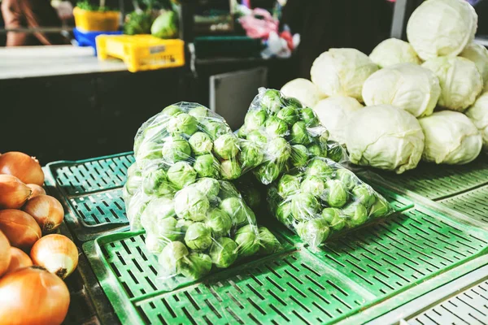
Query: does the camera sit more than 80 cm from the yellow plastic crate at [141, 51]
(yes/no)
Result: yes
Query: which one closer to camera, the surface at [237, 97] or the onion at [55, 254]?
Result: Looks like the onion at [55, 254].
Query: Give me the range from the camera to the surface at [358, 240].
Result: Maybe 96.6 cm.
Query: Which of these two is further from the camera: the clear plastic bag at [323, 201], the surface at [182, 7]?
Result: That's the surface at [182, 7].
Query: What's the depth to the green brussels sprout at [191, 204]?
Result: That's 84.6 cm.
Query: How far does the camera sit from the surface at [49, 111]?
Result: Maybe 191.7 cm.
